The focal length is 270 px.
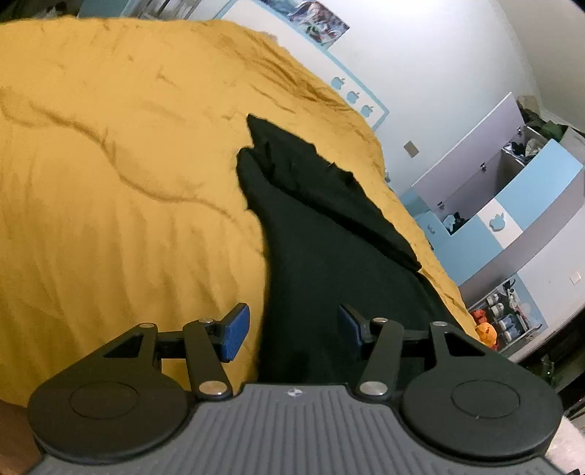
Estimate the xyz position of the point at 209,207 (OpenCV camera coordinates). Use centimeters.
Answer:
(-6.3, -2.5, 19.2)

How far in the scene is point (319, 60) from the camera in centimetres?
172.2

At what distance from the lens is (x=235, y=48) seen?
1189mm

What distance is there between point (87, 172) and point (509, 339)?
89.55 inches

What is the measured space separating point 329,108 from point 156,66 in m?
1.502

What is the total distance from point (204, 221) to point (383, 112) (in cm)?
229.9

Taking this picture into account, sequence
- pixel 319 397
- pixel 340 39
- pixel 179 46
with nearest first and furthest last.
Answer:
pixel 319 397, pixel 179 46, pixel 340 39

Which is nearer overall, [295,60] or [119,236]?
[119,236]

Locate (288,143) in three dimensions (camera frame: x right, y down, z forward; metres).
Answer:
(-0.017, -0.214, 0.571)

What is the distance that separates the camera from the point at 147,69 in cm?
34.1

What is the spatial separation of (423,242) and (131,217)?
3.960 ft

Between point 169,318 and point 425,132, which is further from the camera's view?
point 425,132

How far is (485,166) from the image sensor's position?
1955 mm

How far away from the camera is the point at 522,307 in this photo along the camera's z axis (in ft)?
5.069

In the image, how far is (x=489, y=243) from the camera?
1.653 m

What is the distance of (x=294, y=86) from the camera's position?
148.4 cm

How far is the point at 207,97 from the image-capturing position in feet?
1.520

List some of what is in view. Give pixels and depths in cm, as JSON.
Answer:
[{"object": "bed", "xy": [109, 182], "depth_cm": 12.9}]
